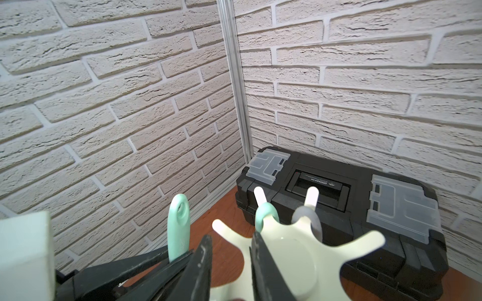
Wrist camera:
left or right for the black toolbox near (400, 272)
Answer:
right
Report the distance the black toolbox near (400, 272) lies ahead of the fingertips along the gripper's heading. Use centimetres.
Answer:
10.7 centimetres
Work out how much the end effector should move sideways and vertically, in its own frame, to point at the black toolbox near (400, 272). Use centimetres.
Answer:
right by 28.1 centimetres, down by 21.3 centimetres
